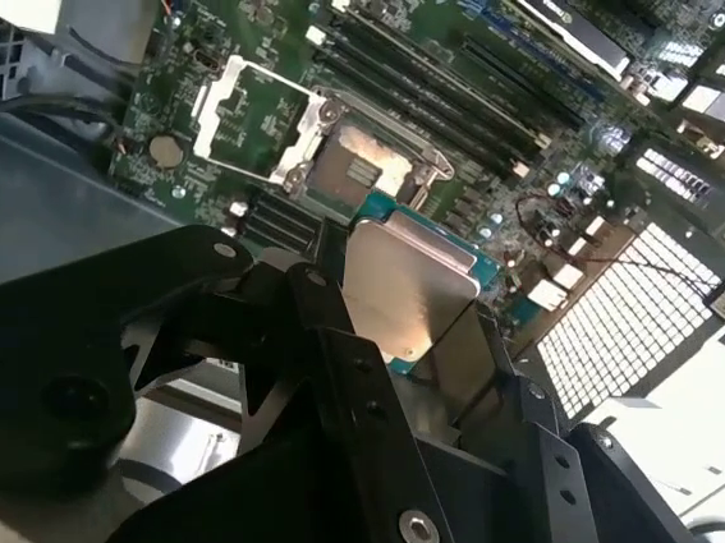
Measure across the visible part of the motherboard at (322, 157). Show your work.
True size: about 32.6 cm
Edge pixels: (115, 157), (619, 157)
Size in pixels = 619 - 115 = 504 px
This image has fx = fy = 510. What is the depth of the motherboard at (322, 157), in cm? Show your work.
Distance = focal length * true size / size in pixels = 510 * 32.6 / 504 = 33.0 cm
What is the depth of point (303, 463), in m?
0.07
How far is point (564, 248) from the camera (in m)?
0.35
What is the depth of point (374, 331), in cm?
15.5
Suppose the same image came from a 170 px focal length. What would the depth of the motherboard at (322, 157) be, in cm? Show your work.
Distance = focal length * true size / size in pixels = 170 * 32.6 / 504 = 11.0 cm
